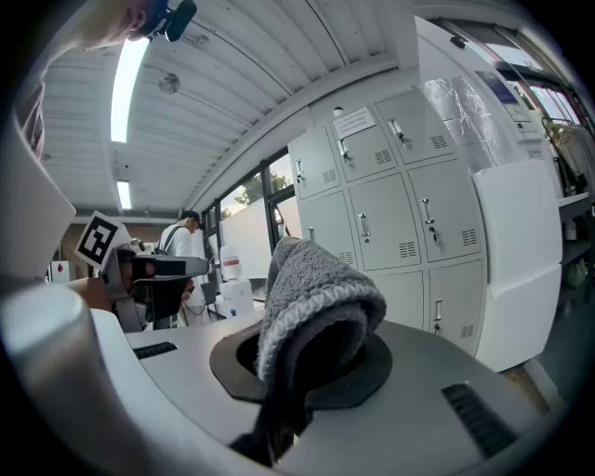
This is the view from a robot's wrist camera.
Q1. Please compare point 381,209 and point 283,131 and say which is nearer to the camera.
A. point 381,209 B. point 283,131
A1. A

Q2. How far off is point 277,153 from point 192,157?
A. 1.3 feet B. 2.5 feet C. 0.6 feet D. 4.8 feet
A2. D

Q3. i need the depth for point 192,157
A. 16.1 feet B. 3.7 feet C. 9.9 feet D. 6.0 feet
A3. D

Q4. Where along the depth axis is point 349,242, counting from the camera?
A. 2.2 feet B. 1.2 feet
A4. A

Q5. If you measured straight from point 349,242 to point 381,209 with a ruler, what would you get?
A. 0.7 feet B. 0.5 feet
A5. A

